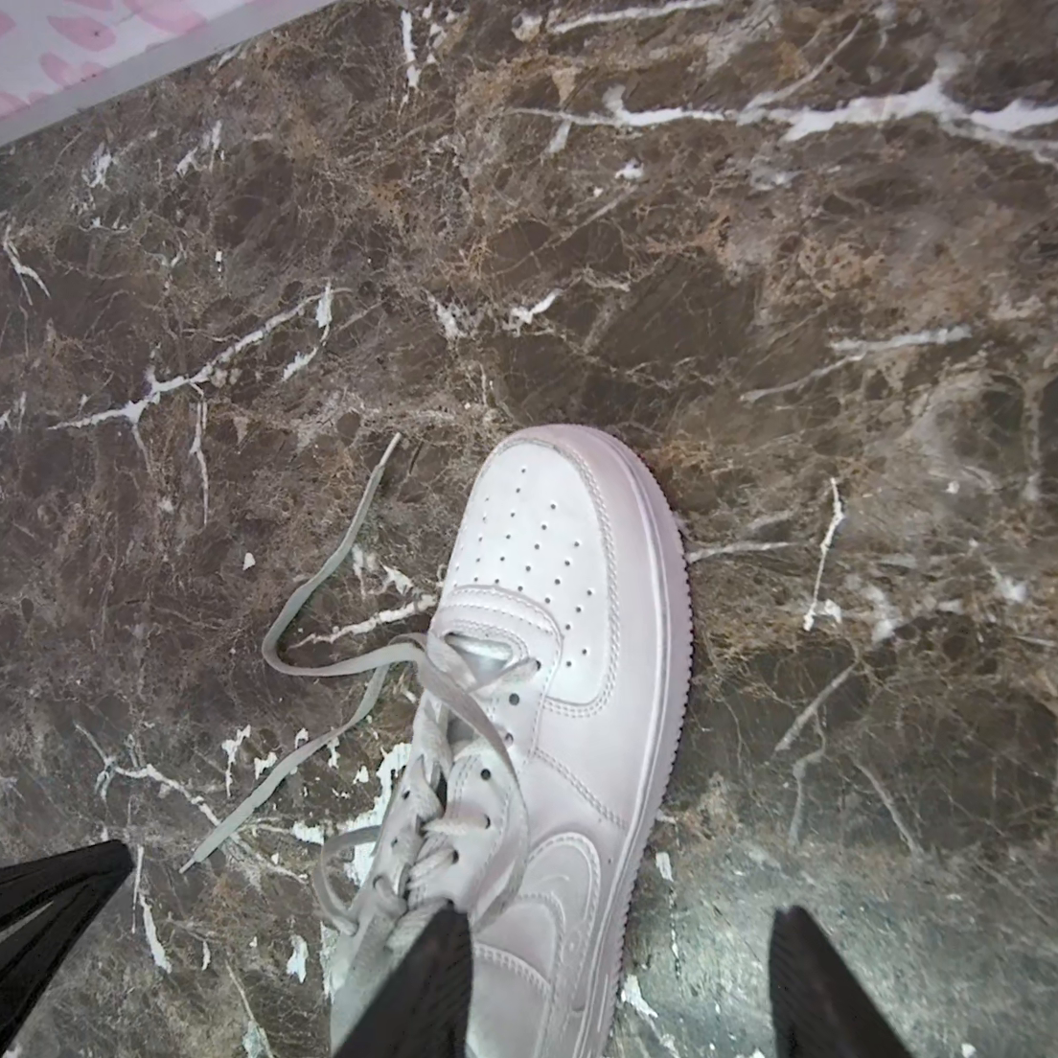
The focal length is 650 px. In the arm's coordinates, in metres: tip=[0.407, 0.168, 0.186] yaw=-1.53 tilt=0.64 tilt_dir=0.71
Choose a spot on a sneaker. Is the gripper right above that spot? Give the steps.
Sneaker: pixel (553, 656)
Where the gripper would land: (797, 721)
Offset right in the image ≈ -0.074 m
Offset up in the image ≈ 0.026 m
Image right, in the arm's axes = (cos(yaw), sin(yaw)) = (cos(-1.53), sin(-1.53)) = (0.041, -0.999)
Image up, in the arm's axes = (-sin(yaw), cos(yaw)) = (0.999, 0.041)
Move = offset right * image right + offset up * image up = -0.074 * (0.041, -0.999) + 0.026 * (0.999, 0.041) = (0.023, 0.075) m
Target = tip + move = (0.407, 0.168) + (0.023, 0.075) = (0.430, 0.243) m
Length of the move = sqrt(0.023^2 + 0.075^2) = 0.078 m
Lined up (within 0.02 m)? 0.078 >= 0.02, so no
